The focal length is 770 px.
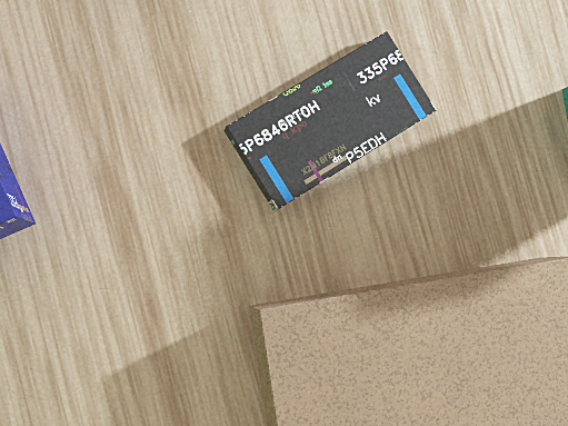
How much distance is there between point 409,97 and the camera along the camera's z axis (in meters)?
0.63

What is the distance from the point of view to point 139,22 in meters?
0.62

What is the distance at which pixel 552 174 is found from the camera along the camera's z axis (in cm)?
66.5

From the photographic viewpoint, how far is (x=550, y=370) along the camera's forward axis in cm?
57.8

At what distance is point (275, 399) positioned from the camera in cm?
54.5

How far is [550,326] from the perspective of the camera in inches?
22.88

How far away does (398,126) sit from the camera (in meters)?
0.62

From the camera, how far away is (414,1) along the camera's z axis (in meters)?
0.66

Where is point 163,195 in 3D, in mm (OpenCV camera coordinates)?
(-96, -14, 612)

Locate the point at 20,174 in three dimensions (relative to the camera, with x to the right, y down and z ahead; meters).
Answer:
(-0.206, -0.030, 0.597)

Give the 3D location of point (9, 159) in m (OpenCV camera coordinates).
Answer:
(-0.215, -0.042, 0.596)

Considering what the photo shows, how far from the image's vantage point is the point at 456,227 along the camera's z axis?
648 millimetres
